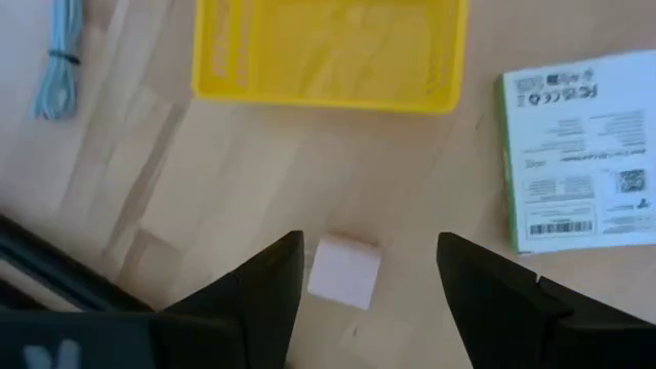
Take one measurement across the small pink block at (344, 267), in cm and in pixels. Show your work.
Actual span ~ 4.5 cm
Edges: (312, 259), (377, 277)
Span in pixels = sqrt((377 - 312)**2 + (277 - 259)**2) = 67 px
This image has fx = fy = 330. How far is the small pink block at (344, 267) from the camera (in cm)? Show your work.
Distance from the camera = focal length * actual span / span in pixels = 330 * 4.5 / 67 = 22.2 cm
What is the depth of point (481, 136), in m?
0.230
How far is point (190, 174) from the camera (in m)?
0.264
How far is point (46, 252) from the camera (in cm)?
27.5
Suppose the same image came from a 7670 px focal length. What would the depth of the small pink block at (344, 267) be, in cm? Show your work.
Distance from the camera = focal length * actual span / span in pixels = 7670 * 4.5 / 67 = 515.1 cm
